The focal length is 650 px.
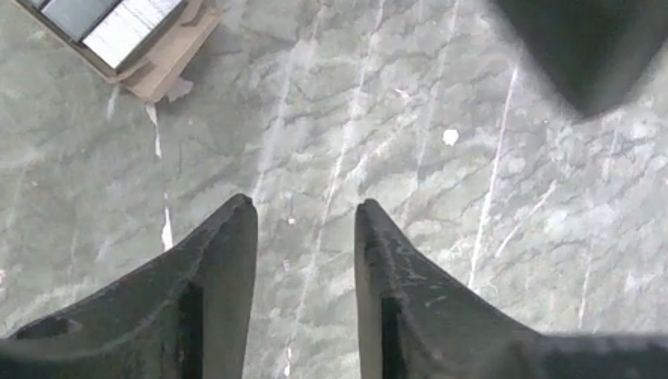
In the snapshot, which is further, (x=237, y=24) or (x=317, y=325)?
(x=317, y=325)

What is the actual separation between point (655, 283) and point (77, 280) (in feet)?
0.951

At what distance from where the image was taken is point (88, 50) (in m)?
0.181

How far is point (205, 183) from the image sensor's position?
210mm

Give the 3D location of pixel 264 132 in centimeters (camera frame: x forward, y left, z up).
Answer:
(21.8, 2.3, 1.9)

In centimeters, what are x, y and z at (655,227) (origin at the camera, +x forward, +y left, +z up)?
(34.1, -16.7, -1.9)

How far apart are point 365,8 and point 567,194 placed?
0.137 m

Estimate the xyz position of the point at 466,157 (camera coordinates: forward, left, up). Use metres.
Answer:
(0.266, -0.054, 0.013)

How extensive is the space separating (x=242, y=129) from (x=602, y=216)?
19.4cm

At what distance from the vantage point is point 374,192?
0.805ft

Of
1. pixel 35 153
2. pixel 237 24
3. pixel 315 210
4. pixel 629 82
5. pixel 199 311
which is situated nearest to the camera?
pixel 199 311

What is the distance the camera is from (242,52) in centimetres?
21.0

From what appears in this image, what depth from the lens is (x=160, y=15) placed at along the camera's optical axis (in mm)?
185

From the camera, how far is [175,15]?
0.191 meters

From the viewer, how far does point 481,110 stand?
0.877ft

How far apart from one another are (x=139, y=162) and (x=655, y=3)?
14.6 cm

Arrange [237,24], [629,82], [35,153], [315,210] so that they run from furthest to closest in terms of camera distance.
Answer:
[315,210]
[237,24]
[35,153]
[629,82]

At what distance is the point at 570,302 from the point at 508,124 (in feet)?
0.316

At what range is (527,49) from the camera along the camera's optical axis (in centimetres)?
14.0

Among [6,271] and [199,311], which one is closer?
[199,311]

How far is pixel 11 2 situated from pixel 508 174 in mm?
201

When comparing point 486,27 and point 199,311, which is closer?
point 199,311

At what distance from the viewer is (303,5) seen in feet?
0.717
